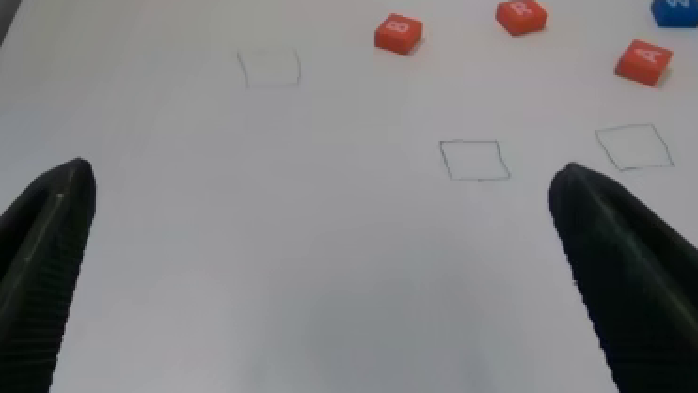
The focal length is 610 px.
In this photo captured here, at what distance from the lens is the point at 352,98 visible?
47.5 centimetres

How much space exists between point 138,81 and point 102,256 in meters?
0.178

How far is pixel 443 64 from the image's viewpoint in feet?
1.652

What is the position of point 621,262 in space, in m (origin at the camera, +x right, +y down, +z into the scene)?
(0.044, 0.011, 0.106)

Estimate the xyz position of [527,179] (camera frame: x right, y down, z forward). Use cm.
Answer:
(11.7, -1.1, 42.2)

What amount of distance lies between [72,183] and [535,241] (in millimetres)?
326

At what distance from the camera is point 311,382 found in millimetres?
319

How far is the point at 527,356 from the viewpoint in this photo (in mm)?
336

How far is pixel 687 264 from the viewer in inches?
4.01

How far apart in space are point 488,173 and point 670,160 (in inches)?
4.85

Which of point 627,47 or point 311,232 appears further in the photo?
point 627,47

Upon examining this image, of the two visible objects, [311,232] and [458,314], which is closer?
[458,314]

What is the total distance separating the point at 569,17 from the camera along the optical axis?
551 mm

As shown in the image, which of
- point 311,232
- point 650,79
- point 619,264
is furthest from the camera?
point 650,79

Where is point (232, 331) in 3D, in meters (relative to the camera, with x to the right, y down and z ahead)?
(-0.066, 0.076, 0.337)

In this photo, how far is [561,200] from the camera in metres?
0.130

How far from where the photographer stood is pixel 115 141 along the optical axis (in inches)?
17.23

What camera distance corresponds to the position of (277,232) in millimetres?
385

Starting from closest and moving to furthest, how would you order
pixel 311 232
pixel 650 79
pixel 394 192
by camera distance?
pixel 311 232
pixel 394 192
pixel 650 79

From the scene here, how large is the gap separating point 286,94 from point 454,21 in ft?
0.564

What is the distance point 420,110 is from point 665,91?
0.603 feet

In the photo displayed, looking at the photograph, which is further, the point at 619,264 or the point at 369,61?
the point at 369,61

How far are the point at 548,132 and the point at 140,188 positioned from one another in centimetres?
29.2
